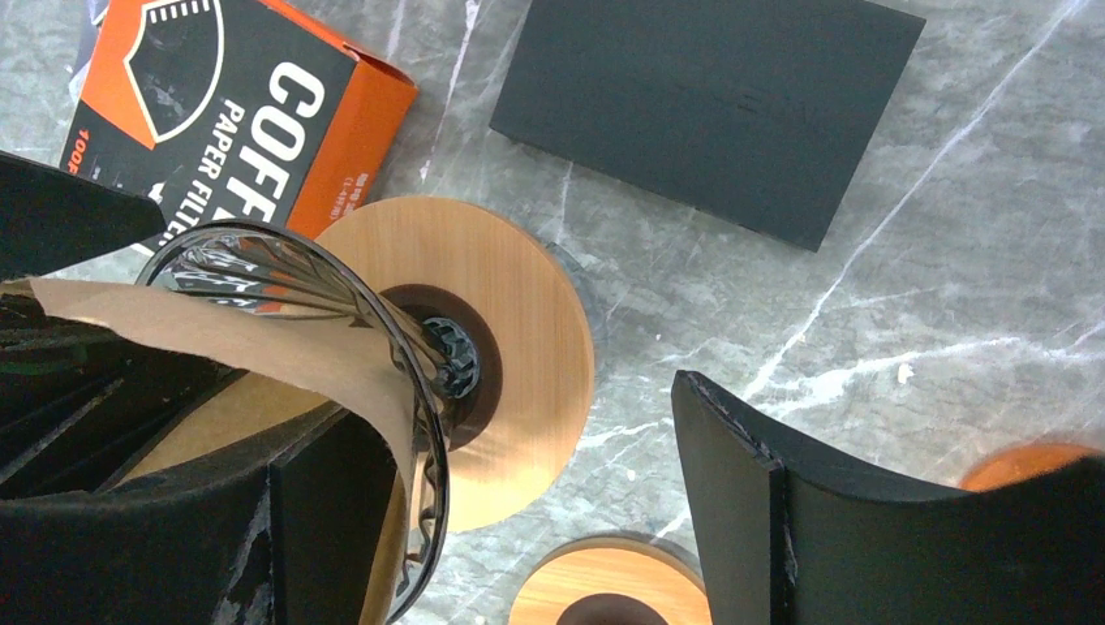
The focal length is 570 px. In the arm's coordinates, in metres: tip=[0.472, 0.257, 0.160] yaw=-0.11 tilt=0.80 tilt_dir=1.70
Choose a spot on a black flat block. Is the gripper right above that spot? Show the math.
Black flat block: at (712, 110)
Going straight down, the gripper lands at: (574, 355)
Gap right in the picture ≈ 0.042 m
Gap up in the picture ≈ 0.095 m
Picture right, in the arm's axes = (cos(yaw), sin(yaw)) = (cos(-0.11), sin(-0.11)) = (0.994, -0.110)
Picture up, in the arm's axes = (-sin(yaw), cos(yaw)) = (0.110, 0.994)
Move = gap right * picture right + gap up * picture up = 0.042 * (0.994, -0.110) + 0.095 * (0.110, 0.994) = (0.052, 0.090) m
New position = tip + move = (0.472, 0.257) + (0.052, 0.090) = (0.524, 0.347) m
Length of the move = sqrt(0.052^2 + 0.090^2) = 0.104 m
Lined up (within 0.02 m)? 0.104 >= 0.02, so no
